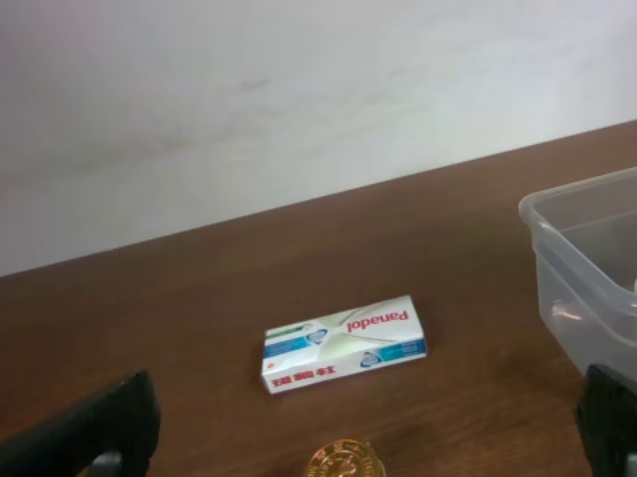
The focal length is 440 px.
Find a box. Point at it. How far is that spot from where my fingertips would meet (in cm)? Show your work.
Where the fingertips would meet: at (368, 390), depth ≈ 9.5 cm
Box: at (360, 340), depth ≈ 32.6 cm
Forward = object depth - fingertip depth = 32.6 - 9.5 = 23.1 cm
Right of the fingertips ≈ -0.8 cm
Down from the fingertips ≈ 4.4 cm
Distance = √(forward² + right² + down²) = √(23.1² + (-0.8)² + 4.4²) = 23.5 cm
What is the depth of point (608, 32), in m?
0.587
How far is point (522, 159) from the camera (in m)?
0.611
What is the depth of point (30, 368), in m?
0.425
